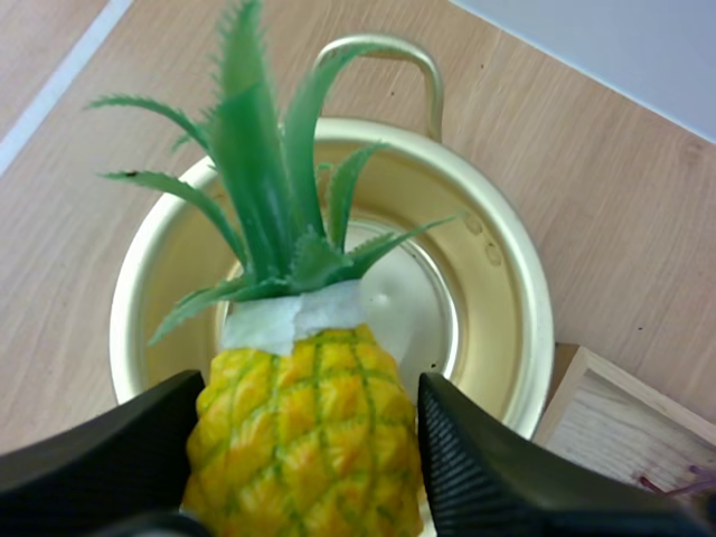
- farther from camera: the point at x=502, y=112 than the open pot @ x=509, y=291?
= Yep.
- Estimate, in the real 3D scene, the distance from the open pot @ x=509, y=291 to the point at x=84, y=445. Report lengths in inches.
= 5.7
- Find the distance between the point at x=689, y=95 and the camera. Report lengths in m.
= 0.247
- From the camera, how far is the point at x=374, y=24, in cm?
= 25.7
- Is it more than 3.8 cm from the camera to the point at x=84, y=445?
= Yep.
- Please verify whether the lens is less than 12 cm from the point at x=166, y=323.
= Nope.
